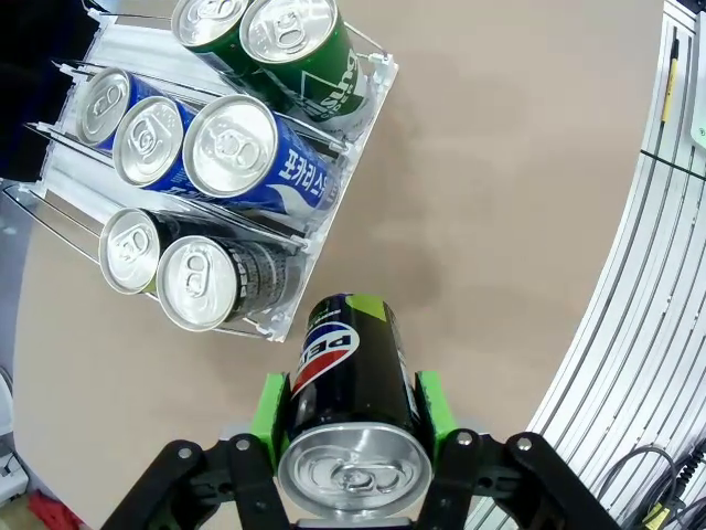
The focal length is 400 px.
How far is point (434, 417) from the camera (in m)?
0.117
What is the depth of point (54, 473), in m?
0.406
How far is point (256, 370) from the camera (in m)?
0.336
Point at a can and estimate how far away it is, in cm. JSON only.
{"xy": [246, 159], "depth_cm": 18.0}
